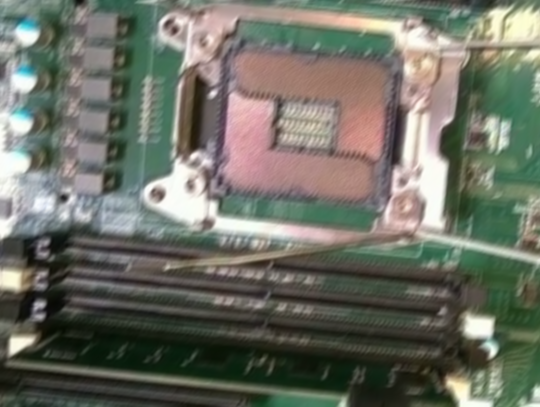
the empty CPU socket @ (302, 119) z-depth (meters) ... 0.20
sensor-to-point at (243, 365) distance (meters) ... 0.19
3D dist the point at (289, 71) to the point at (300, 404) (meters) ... 0.11
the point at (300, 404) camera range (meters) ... 0.21
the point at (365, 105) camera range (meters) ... 0.20
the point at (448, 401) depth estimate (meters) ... 0.18
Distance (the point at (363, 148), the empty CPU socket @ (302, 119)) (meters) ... 0.02
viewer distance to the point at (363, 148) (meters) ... 0.20
